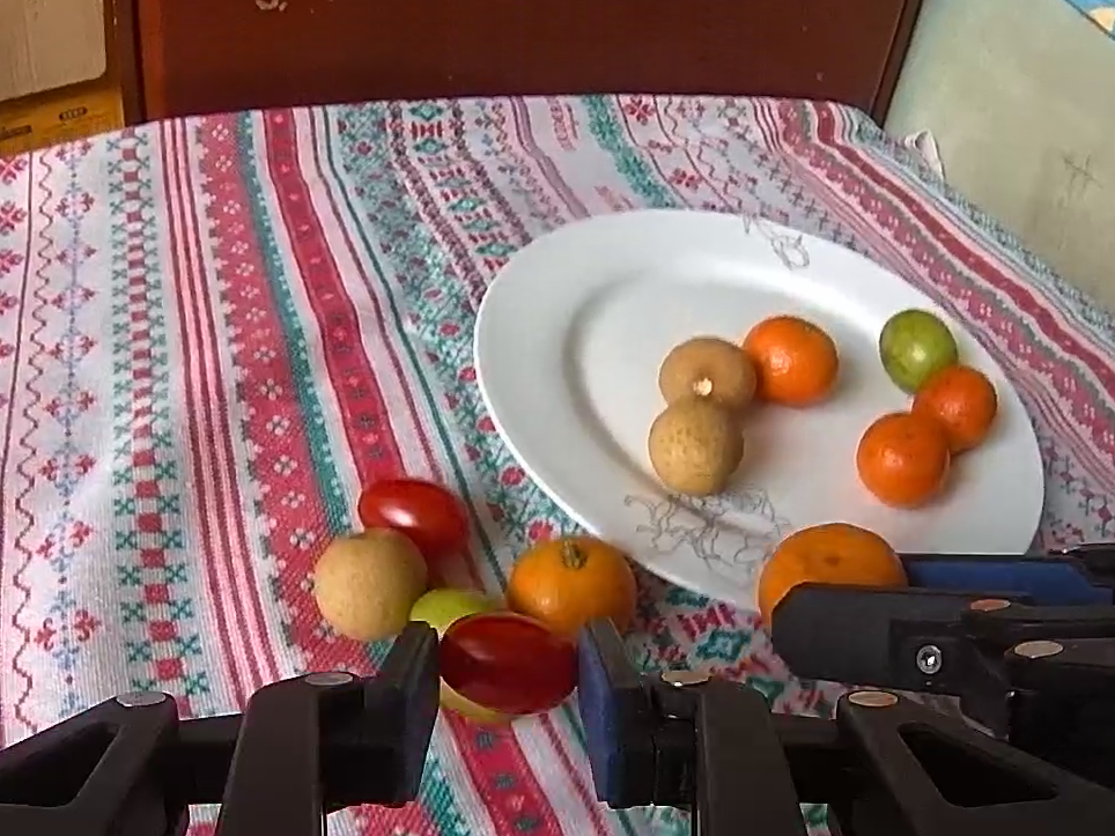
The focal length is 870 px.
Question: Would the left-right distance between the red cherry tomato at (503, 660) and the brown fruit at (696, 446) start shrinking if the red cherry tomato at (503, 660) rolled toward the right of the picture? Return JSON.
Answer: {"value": "yes"}

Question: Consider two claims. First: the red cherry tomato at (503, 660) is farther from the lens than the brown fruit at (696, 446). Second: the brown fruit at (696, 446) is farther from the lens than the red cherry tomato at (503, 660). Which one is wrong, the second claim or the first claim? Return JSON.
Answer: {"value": "the first claim"}

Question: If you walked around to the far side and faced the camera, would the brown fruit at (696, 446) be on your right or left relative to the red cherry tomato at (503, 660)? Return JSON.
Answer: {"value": "left"}

